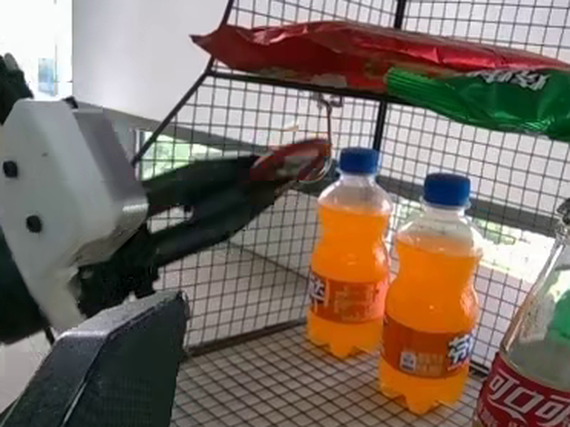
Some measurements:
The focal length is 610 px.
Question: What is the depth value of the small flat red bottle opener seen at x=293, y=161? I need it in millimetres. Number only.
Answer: 259

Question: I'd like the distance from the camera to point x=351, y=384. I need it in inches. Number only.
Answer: 17.8

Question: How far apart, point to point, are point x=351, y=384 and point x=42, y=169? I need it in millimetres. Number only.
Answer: 321

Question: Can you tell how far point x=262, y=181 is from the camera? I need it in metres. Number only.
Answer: 0.260

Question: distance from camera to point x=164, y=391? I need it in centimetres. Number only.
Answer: 9.1

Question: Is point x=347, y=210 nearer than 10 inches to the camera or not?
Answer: no

